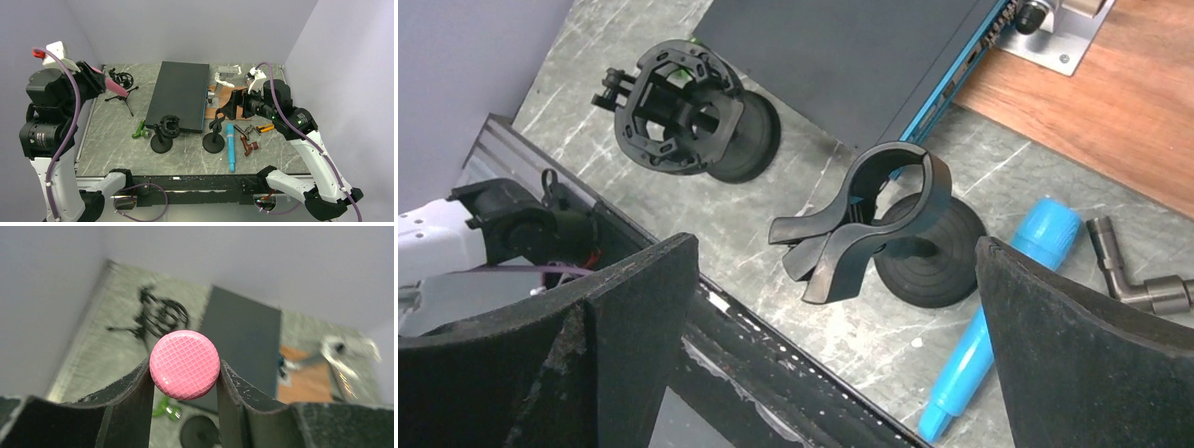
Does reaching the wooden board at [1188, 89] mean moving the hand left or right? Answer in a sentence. To center on the wooden board at [1188, 89], the arm must translate right.
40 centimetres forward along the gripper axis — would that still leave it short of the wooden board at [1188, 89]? no
